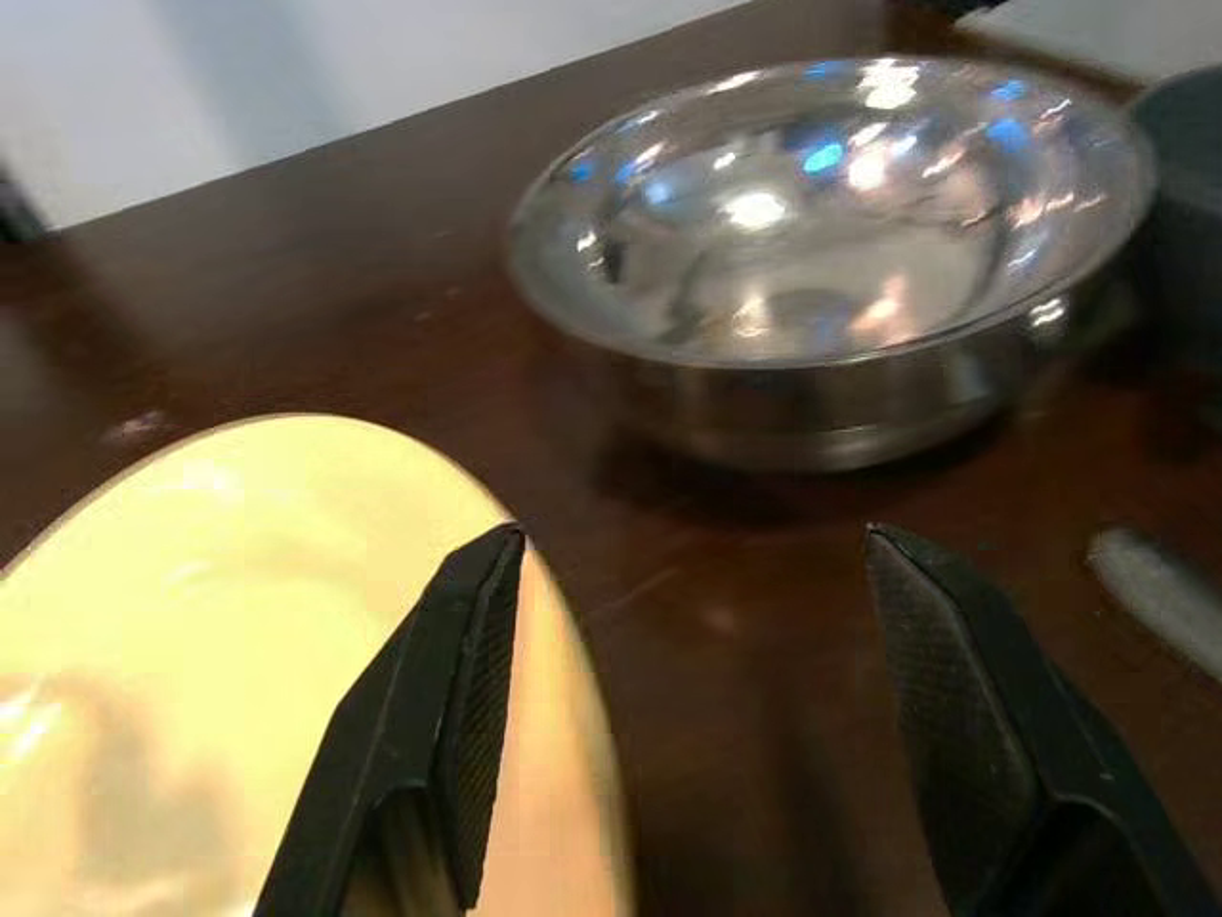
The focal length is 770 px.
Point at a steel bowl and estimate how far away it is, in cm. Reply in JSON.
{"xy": [841, 230], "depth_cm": 23.1}
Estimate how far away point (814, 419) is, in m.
0.171
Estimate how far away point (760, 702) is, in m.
0.167
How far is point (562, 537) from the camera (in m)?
0.215
